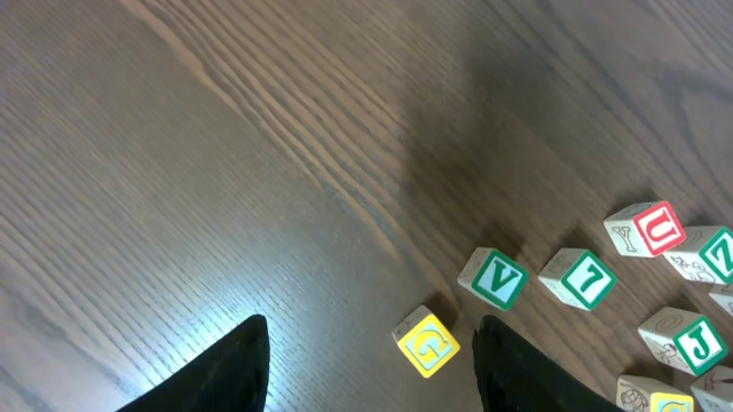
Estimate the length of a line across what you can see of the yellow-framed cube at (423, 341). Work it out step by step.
Real span ≈ 3.2 cm
Opposite edges: (406, 357), (444, 323)
Apparent span = √((444 - 406)² + (357 - 323)²) = 51 px
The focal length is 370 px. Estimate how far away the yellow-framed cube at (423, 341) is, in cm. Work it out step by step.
Distance = focal length · real span / apparent span = 370 · 3.2 / 51 = 23.2 cm
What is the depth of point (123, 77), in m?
0.265
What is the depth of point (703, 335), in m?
0.247
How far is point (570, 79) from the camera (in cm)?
28.7
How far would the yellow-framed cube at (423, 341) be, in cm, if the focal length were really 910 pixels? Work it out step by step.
Distance = focal length · real span / apparent span = 910 · 3.2 / 51 = 57.1 cm
